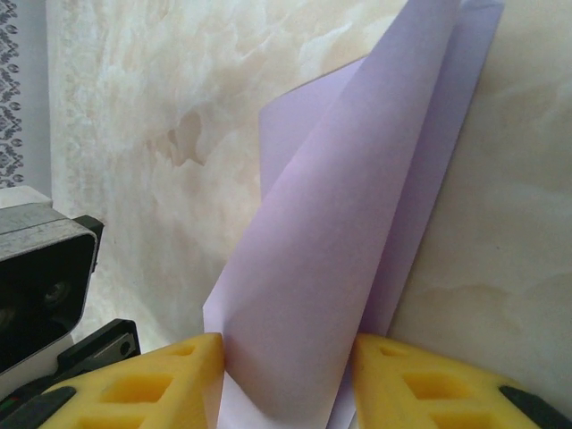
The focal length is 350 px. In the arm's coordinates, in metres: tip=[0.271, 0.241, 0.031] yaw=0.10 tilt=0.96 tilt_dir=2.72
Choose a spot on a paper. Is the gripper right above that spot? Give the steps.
Paper: pixel (344, 205)
Where the gripper would land: (288, 351)
Offset right in the picture ~ 0.019 m
Offset up in the picture ~ 0.038 m
Picture right, in the arm's axes = (cos(yaw), sin(yaw)) = (cos(0.10), sin(0.10)) = (0.995, 0.100)
Picture up, in the arm's axes = (-sin(yaw), cos(yaw)) = (-0.100, 0.995)
Move = offset right * picture right + offset up * picture up = 0.019 * (0.995, 0.100) + 0.038 * (-0.100, 0.995) = (0.015, 0.040) m
New position = tip + move = (0.271, 0.241) + (0.015, 0.040) = (0.286, 0.281) m
Length of the move = sqrt(0.015**2 + 0.040**2) = 0.043 m
Lined up (within 0.02 m)? 0.043 >= 0.02, so no
